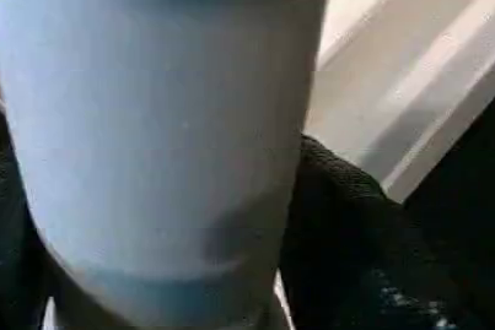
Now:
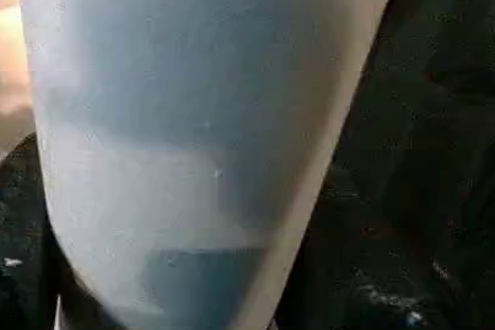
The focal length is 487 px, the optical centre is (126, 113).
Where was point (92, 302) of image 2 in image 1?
on the gripper
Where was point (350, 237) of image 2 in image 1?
on the gripper
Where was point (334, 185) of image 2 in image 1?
on the gripper
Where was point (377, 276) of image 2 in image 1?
on the gripper
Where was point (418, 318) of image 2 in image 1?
on the gripper
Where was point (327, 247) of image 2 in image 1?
on the gripper
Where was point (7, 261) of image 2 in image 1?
on the gripper
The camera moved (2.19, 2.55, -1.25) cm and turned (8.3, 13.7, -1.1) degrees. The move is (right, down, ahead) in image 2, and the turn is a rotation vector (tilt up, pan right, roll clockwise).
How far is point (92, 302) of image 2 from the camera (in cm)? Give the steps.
Same point in image 1: it moves with the camera, so can't triangulate
Estimated depth ≈ 7.4 cm
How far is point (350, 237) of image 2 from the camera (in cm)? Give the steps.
Same point in image 1: it moves with the camera, so can't triangulate
Estimated depth ≈ 7.0 cm
